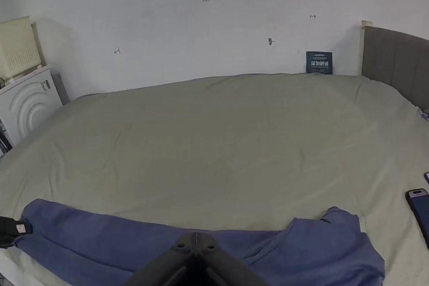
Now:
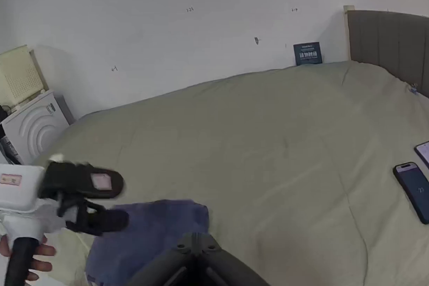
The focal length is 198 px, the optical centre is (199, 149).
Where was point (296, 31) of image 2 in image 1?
[311, 39]
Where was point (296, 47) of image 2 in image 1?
[308, 54]
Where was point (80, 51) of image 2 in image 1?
[84, 29]
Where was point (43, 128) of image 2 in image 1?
[35, 106]
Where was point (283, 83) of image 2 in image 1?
[295, 88]
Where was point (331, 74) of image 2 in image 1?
[343, 88]
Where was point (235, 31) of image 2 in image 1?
[249, 29]
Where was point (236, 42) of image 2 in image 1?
[249, 40]
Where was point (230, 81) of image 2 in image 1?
[238, 79]
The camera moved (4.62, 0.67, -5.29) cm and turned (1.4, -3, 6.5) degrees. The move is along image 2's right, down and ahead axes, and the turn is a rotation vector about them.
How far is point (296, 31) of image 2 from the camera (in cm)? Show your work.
Same point in image 1: (311, 39)
Lens distortion: too large to triangulate
Depth by eye ≈ 95.9 cm
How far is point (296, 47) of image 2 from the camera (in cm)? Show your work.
Same point in image 1: (308, 54)
Lens distortion: too large to triangulate
Depth by eye ≈ 101.1 cm
